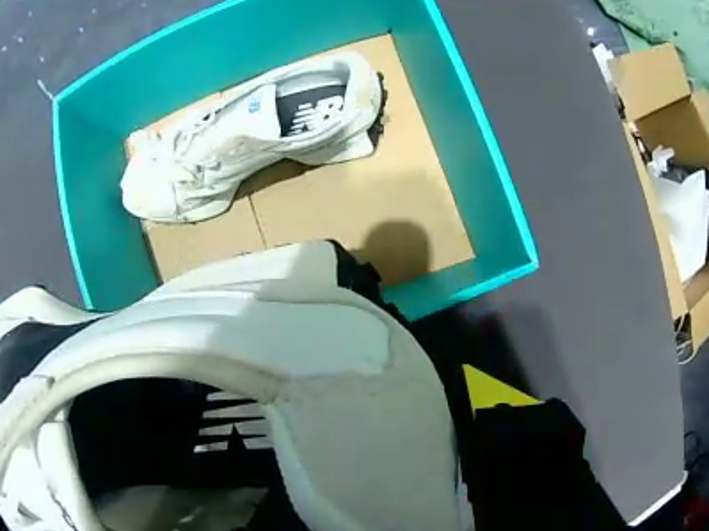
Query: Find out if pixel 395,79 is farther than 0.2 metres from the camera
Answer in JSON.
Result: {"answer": true}
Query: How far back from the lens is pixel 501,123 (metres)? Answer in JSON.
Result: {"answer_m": 0.397}
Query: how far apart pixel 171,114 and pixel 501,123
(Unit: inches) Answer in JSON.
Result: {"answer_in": 15.6}
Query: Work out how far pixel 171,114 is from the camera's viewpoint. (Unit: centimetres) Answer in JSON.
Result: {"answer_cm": 38.9}
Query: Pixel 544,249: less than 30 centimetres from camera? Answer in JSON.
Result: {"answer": false}
